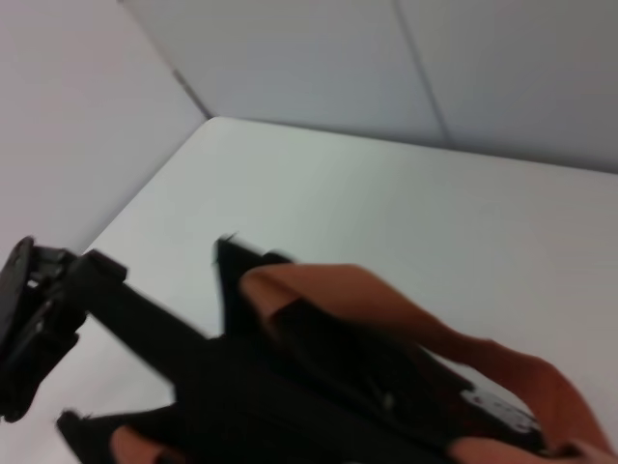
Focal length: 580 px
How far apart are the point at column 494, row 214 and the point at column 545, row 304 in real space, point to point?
It comes to 9.6 cm.
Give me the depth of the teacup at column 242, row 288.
I don't see any teacup in this image.
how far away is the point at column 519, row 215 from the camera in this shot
It's about 46.2 cm away.
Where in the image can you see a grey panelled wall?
column 502, row 68
